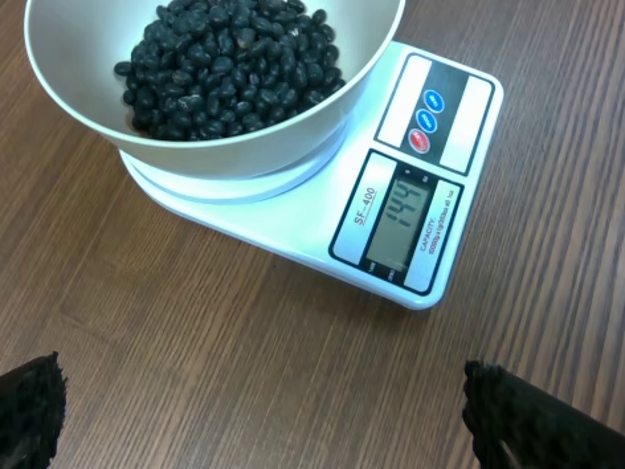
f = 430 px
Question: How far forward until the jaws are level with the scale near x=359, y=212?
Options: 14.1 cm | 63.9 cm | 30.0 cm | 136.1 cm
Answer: 14.1 cm

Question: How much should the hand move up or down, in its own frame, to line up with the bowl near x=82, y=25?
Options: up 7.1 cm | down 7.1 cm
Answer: up 7.1 cm

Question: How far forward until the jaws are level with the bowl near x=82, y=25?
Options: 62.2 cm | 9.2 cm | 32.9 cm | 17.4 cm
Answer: 17.4 cm

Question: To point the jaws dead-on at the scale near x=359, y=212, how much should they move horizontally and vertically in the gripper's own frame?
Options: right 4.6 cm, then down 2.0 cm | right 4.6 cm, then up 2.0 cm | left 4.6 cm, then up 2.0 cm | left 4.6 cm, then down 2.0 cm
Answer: right 4.6 cm, then down 2.0 cm

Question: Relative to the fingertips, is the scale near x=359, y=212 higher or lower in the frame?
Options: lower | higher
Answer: higher

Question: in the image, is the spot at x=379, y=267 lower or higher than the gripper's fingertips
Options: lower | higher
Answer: higher

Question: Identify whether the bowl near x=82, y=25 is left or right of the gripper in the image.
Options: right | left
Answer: left

